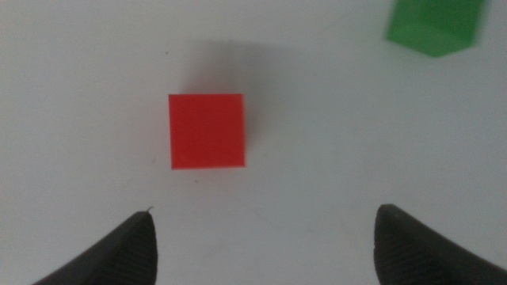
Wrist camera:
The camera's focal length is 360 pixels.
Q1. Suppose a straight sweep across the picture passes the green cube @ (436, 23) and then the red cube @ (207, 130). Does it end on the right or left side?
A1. Left

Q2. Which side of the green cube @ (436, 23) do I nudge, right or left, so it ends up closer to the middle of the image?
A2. Right

